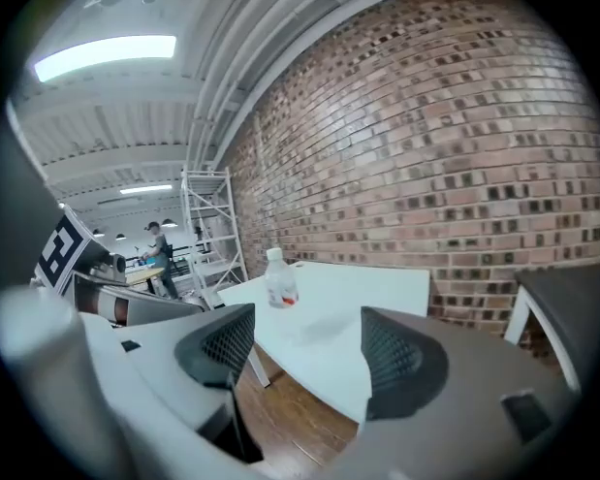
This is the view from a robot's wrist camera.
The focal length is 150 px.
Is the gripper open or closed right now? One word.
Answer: Open
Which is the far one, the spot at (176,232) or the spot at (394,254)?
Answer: spot at (176,232)
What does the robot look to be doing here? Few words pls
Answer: Reaching to grasp a bottle
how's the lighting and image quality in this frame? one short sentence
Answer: The scene is brightly lit, with strong fisheye distortion and dark corners.
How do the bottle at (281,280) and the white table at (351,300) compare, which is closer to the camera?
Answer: bottle
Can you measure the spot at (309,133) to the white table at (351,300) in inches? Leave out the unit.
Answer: 37.1
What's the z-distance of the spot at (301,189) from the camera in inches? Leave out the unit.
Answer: 37.0
